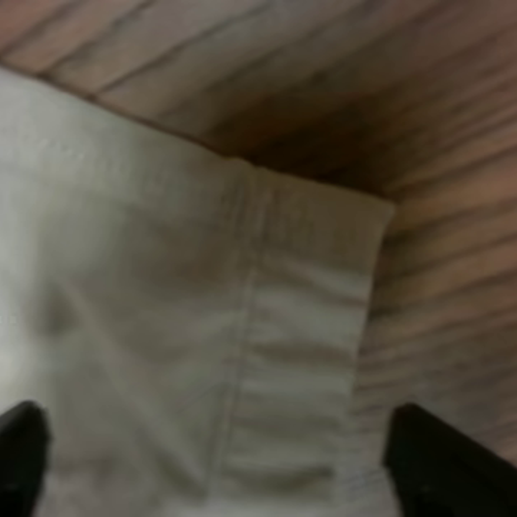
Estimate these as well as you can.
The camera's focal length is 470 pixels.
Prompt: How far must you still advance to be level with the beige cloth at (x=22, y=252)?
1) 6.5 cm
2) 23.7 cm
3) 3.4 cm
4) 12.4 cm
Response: 3)

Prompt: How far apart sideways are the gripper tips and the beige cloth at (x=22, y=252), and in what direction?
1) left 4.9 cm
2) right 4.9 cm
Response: 1)

